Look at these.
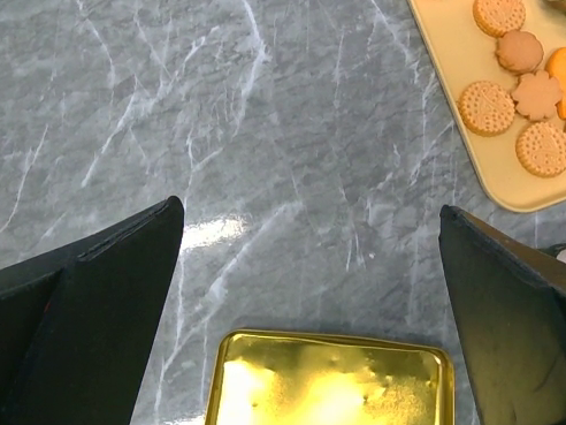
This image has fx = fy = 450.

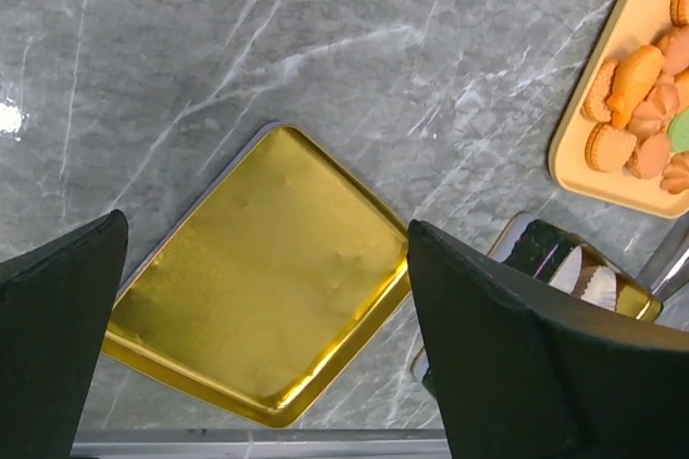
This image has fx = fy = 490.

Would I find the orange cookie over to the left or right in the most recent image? right
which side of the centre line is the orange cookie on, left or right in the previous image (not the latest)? right
